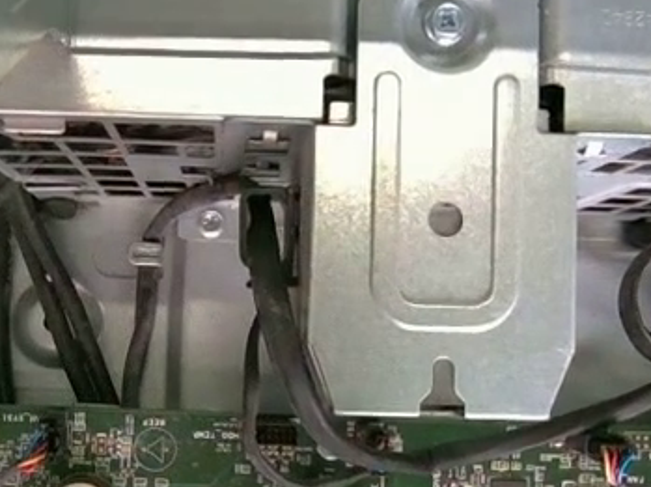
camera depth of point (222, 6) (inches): 5.4
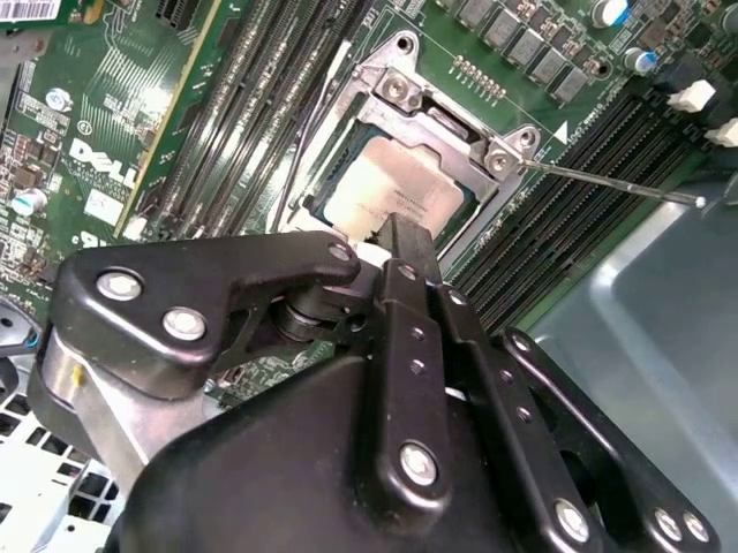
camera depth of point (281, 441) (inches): 2.5
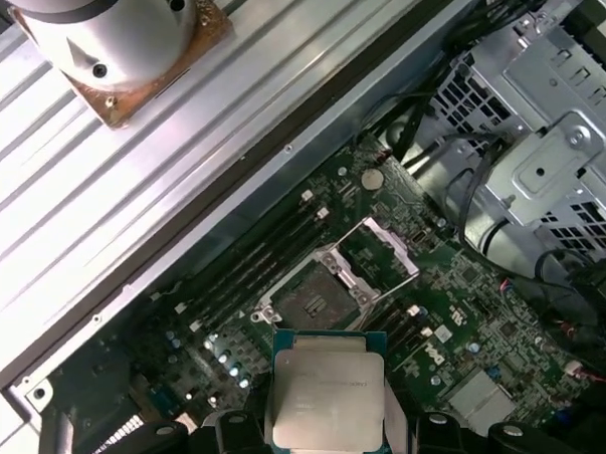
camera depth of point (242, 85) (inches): 15.5
